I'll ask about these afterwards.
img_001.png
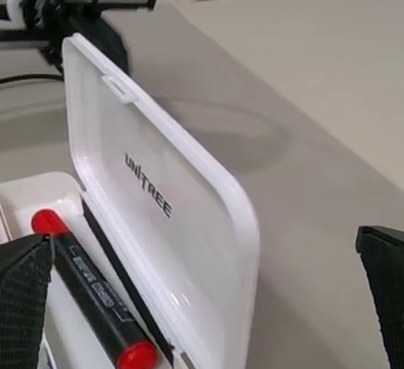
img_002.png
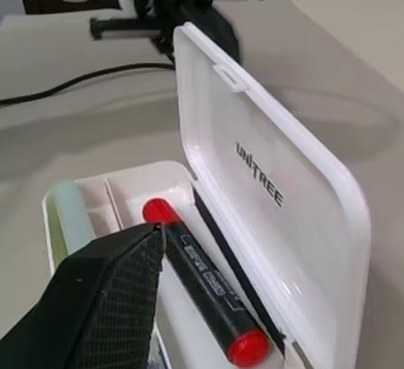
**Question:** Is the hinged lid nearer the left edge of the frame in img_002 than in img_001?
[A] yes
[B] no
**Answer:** B

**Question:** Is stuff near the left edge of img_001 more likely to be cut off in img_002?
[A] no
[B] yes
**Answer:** A

